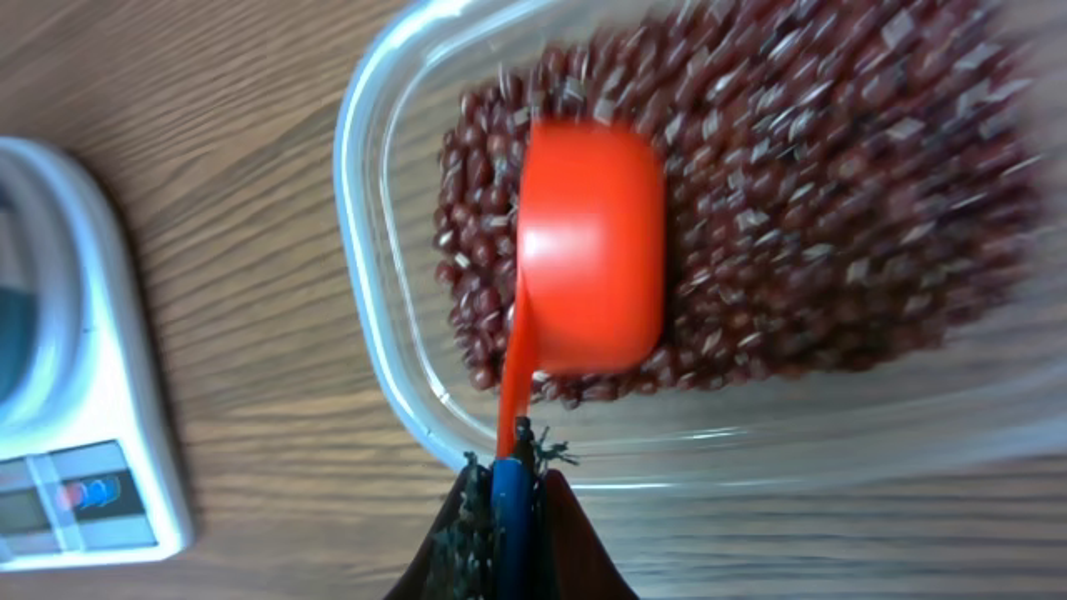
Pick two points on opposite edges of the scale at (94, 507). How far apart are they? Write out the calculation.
True size ≈ 19.0 cm
Edge pixels: (96, 187), (96, 564)
Apparent size = 564 − 187 = 377 px
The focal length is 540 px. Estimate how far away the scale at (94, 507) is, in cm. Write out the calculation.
Distance = focal length × true size ÷ apparent size = 540 × 19.0 ÷ 377 = 27.2 cm
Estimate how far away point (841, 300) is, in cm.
12.0
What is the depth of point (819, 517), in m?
0.164
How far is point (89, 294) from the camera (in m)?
0.244
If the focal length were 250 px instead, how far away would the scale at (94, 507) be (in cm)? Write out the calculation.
Distance = focal length × true size ÷ apparent size = 250 × 19.0 ÷ 377 = 12.6 cm
